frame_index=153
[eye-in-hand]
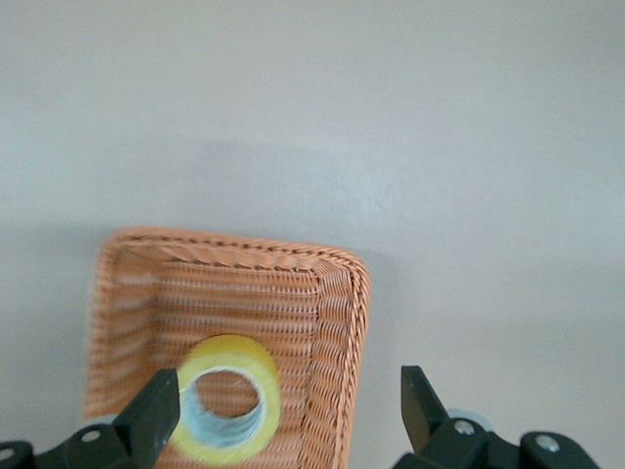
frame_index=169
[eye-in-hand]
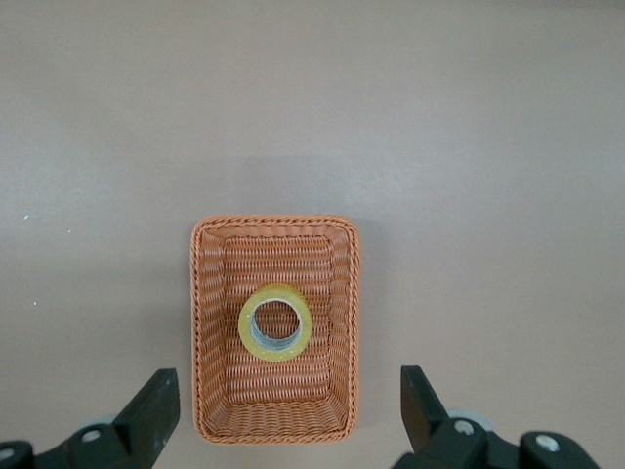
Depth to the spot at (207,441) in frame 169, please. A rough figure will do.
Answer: approx. 22 inches
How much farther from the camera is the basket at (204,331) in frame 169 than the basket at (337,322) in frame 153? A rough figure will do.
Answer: 7 inches
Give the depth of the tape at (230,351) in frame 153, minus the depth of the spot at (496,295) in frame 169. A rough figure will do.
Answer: -10 inches
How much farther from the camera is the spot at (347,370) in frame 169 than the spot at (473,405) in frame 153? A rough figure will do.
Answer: 6 inches
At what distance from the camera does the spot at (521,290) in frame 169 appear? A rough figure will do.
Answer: approx. 24 inches
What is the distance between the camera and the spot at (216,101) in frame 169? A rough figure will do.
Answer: approx. 23 inches
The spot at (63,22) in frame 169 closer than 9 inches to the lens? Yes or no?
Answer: no
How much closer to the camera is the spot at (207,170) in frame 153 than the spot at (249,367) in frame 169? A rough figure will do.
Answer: 9 inches
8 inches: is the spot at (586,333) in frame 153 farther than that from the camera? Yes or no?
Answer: yes
